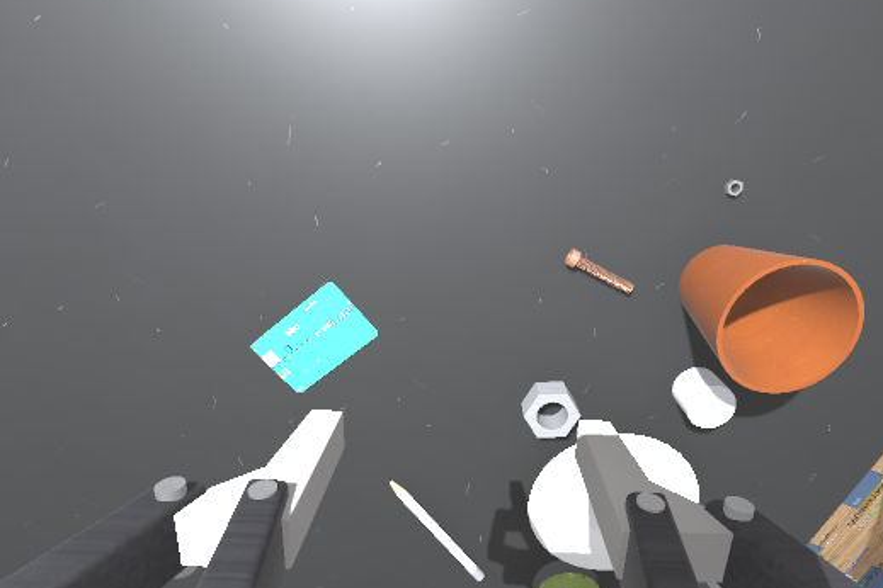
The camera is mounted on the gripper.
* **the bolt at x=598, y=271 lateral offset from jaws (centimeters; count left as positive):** -9.3
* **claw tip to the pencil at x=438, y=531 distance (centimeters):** 37.0
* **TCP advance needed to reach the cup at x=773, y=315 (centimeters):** 23.2
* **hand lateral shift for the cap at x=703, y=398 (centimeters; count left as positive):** -17.5
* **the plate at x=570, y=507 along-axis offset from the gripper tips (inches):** 10.6
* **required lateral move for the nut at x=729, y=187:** right
